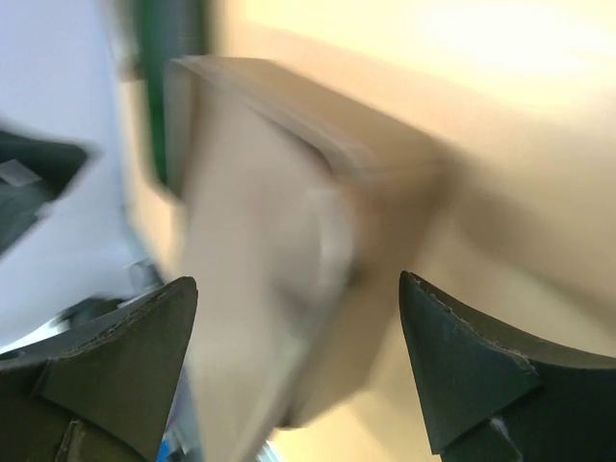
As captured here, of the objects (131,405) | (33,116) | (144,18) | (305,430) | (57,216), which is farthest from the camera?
(57,216)

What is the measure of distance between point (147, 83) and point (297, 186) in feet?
1.330

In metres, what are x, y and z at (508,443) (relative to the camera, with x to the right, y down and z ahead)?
(0.037, 0.039, 0.070)

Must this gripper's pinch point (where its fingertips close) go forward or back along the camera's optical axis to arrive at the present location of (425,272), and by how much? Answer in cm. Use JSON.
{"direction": "forward", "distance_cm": 4.2}

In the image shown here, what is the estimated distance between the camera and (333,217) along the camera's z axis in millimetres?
131

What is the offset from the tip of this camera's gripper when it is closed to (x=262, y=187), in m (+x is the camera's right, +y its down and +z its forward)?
(-0.016, -0.040, 0.021)

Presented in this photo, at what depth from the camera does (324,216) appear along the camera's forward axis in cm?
13.3

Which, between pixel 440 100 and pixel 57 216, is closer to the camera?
pixel 440 100

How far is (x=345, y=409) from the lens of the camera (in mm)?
281

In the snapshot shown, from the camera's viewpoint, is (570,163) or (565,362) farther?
(570,163)

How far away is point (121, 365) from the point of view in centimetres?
9.0

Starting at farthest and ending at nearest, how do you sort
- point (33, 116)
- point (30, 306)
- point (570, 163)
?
1. point (30, 306)
2. point (33, 116)
3. point (570, 163)

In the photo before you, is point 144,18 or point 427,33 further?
point 144,18

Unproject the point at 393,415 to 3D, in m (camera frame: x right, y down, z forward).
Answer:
(0.052, 0.114, 0.238)

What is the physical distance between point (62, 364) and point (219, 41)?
12.12 inches

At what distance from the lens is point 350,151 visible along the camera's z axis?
13.7cm

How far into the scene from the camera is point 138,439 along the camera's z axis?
9.8 centimetres

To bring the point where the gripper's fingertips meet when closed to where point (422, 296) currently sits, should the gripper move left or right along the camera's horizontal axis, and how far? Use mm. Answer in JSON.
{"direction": "right", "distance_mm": 40}

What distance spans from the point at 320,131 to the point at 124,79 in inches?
22.34

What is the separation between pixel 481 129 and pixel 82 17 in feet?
2.190

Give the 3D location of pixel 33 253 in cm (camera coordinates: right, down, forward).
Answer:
(-53.3, 3.8, 72.5)

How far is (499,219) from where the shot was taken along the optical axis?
15.5 cm

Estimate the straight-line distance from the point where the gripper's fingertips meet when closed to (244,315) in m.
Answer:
0.060

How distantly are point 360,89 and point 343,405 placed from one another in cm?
22.0

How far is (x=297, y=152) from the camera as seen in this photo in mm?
145

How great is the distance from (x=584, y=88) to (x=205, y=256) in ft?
0.665

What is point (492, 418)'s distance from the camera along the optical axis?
73 millimetres
